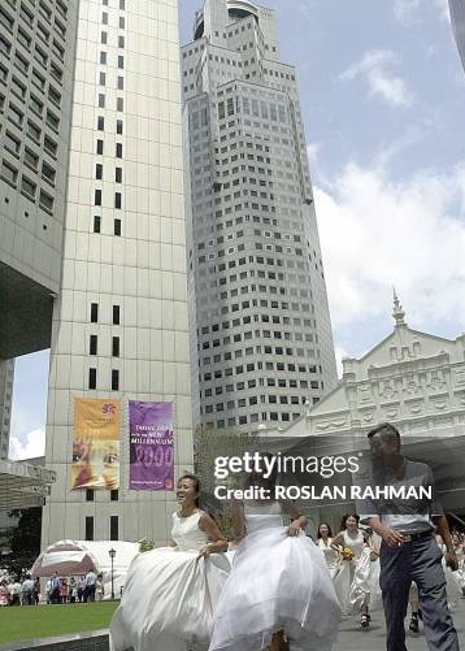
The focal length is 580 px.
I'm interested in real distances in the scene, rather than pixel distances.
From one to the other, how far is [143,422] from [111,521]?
7470mm

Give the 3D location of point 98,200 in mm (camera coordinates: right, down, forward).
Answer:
(-11786, -10911, 51753)

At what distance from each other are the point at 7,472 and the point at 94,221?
24375mm

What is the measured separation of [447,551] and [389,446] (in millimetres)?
1017

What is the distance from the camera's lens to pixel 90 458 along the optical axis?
140ft

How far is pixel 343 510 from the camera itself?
38.1 m

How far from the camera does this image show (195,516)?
17.1 ft

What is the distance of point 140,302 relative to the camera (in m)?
50.2

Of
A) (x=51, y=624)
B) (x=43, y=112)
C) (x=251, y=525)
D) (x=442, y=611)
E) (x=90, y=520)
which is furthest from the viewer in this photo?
(x=43, y=112)

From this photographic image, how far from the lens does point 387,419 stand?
37533mm

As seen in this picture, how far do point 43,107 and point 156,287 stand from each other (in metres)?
17.9

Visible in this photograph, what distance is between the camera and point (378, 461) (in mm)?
4624

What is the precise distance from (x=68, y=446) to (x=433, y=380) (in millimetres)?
26192

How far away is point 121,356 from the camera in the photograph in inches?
1881

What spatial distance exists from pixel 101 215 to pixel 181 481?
48465mm

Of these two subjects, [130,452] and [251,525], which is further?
[130,452]

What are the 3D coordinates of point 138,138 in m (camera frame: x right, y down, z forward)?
(-8.82, -17.51, 55.44)

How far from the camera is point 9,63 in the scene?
154ft

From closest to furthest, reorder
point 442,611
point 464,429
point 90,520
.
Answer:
point 442,611
point 464,429
point 90,520

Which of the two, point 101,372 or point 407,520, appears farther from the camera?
point 101,372

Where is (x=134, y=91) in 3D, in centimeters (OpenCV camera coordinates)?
(-945, -2253, 5720)

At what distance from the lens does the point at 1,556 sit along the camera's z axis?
5903cm
